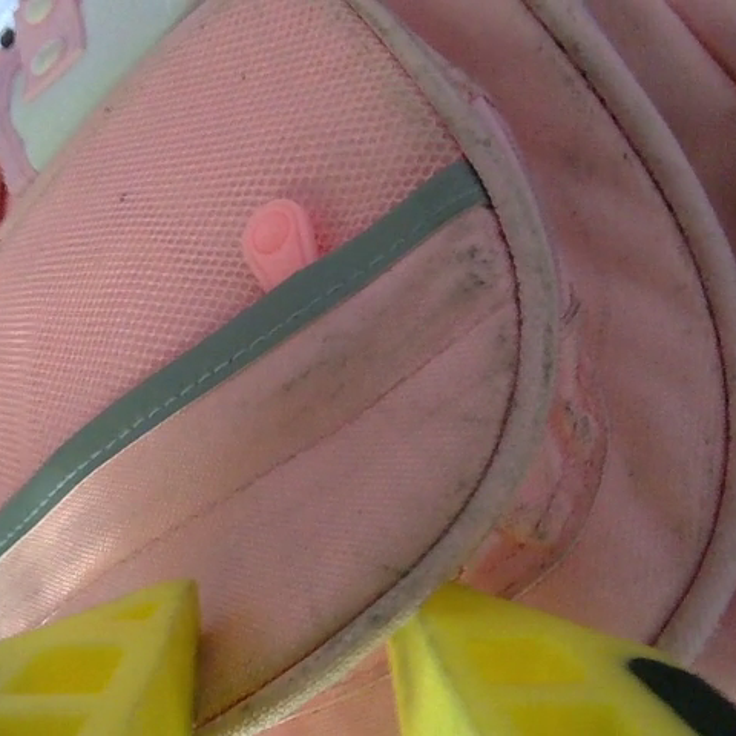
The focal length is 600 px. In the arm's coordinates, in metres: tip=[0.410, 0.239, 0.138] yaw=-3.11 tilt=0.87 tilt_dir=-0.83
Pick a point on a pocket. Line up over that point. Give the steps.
Pocket: pixel (293, 460)
Spot straight below the gripper: (293, 602)
Error right in the picture ≈ -0.001 m
Error up in the picture ≈ 0.022 m
Picture right, in the arm's axes = (cos(yaw), sin(yaw)) = (cos(-3.11), sin(-3.11)) = (-1.000, -0.032)
Picture up, in the arm's axes = (-sin(yaw), cos(yaw)) = (0.032, -1.000)
Move = error right · picture right + error up · picture up = -0.001 · (-1.000, -0.032) + 0.022 · (0.032, -1.000) = (0.002, -0.022) m
Goal = tip + move = (0.410, 0.239) + (0.002, -0.022) = (0.412, 0.217) m
Length of the move = √(0.002² + (-0.022)²) = 0.022 m
Already lined up (within 0.02 m)? 0.022 ≥ 0.02, so no
